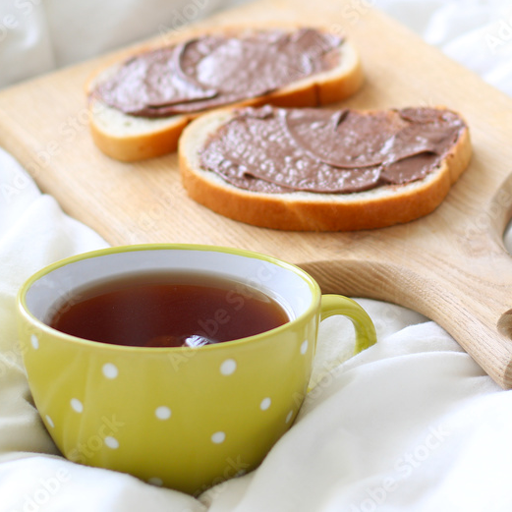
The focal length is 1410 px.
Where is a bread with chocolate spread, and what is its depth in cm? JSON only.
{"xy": [324, 164], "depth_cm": 64.0}
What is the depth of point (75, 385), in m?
0.49
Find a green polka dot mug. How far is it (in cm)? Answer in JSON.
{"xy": [174, 385], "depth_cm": 48.0}
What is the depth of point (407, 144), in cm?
65.2
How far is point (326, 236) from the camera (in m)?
0.62
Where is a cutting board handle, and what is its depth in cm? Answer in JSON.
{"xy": [484, 310], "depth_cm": 56.0}
